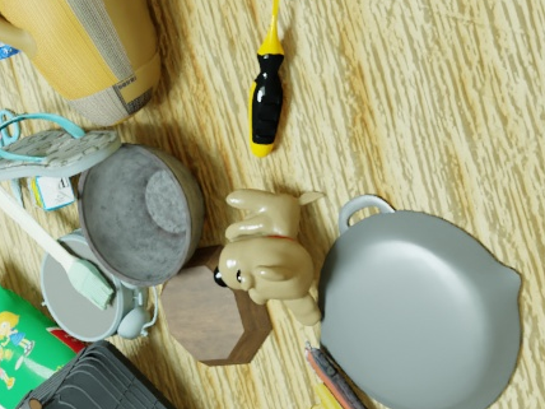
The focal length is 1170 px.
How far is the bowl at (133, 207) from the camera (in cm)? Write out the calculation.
Opposite edges: (141, 144), (141, 287)
Real size: about 14.2 cm
Apparent size = 287 - 144 = 143 px
Distance = focal length * real size / apparent size = 1170 * 14.2 / 143 = 116.2 cm
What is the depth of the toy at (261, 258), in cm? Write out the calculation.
Opposite edges: (308, 191), (308, 326)
Real size: about 12.3 cm
Apparent size = 326 - 191 = 135 px
Distance = focal length * real size / apparent size = 1170 * 12.3 / 135 = 106.6 cm
